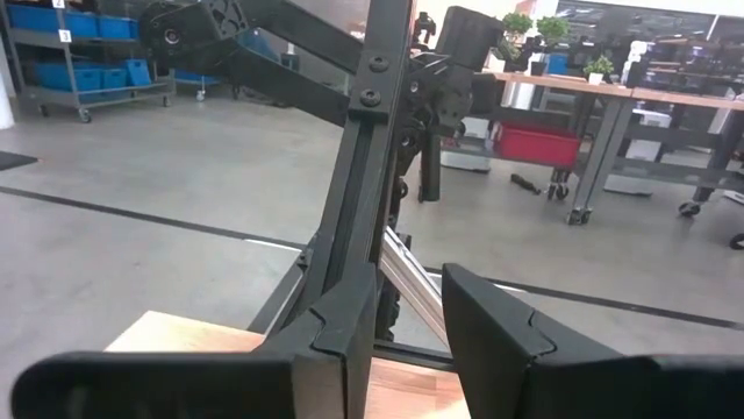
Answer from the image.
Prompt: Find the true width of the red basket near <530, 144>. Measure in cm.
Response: 24.2

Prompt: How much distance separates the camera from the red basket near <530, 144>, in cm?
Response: 275.0

